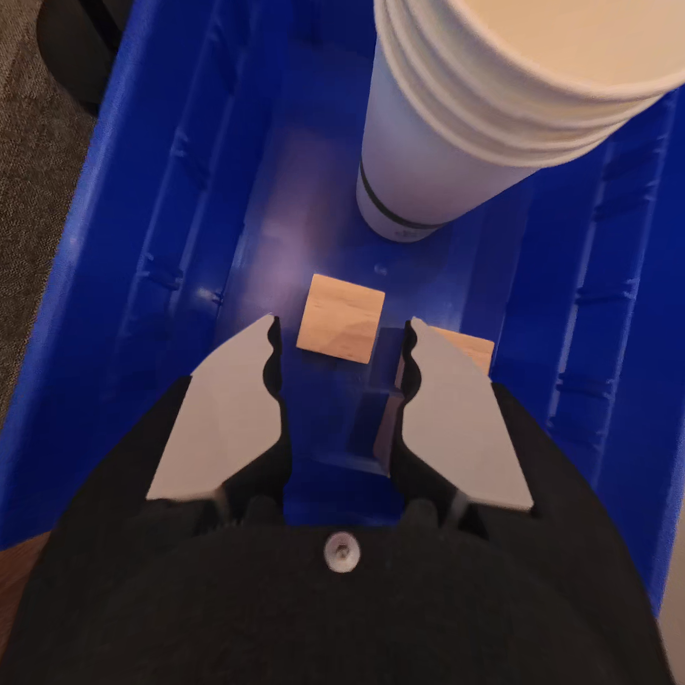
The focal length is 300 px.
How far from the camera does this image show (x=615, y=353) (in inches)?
5.36

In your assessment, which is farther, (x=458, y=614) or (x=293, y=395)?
(x=293, y=395)

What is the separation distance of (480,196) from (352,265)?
0.089 m

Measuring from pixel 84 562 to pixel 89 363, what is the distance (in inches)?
2.74

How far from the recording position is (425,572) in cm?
4.7

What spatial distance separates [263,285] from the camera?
0.623 ft

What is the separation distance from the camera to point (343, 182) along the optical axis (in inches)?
7.71

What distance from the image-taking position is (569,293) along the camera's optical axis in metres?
0.165

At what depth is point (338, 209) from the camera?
196mm

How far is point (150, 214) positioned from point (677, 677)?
448 mm

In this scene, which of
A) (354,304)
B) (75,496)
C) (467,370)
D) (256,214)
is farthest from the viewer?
(256,214)

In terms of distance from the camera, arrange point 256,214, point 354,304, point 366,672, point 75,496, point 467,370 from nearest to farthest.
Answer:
point 366,672 → point 75,496 → point 467,370 → point 354,304 → point 256,214

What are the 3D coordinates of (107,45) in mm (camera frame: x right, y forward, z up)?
(-608, 800, 773)

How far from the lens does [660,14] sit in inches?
2.76

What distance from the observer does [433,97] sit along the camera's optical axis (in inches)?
3.29

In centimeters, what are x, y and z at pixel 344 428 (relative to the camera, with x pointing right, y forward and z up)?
(0.2, 19.4, -5.5)

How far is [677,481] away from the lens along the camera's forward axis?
10.8 centimetres

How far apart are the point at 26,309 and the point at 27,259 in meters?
0.140

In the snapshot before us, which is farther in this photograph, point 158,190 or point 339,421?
point 339,421

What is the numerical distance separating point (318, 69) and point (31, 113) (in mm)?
1176

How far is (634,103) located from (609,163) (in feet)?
0.390

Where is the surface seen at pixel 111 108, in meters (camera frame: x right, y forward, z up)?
(-0.065, 0.087, 0.067)

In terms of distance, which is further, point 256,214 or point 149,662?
point 256,214
